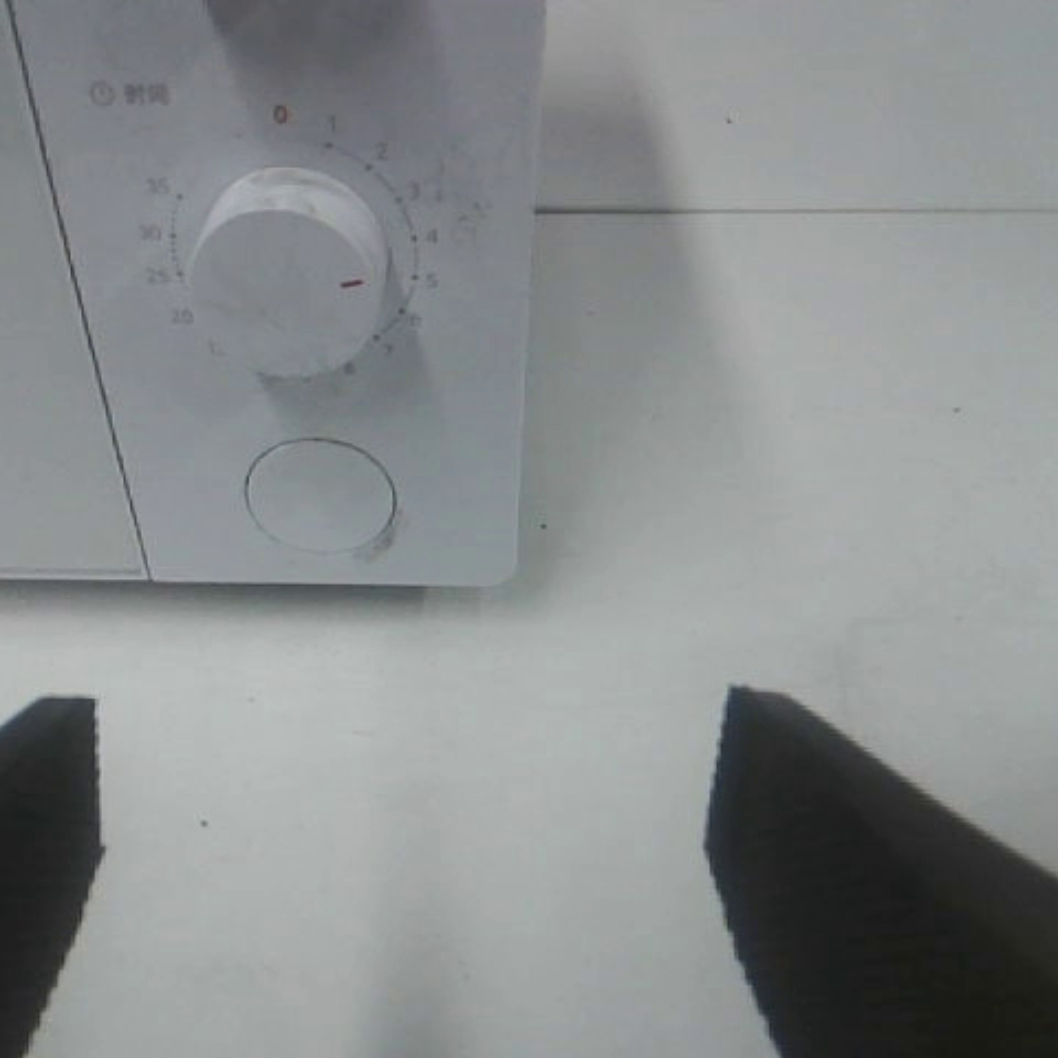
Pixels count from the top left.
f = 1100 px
The true width of the round button is 3.5 cm.
Measured from the camera, the round button is 25.6 cm away.
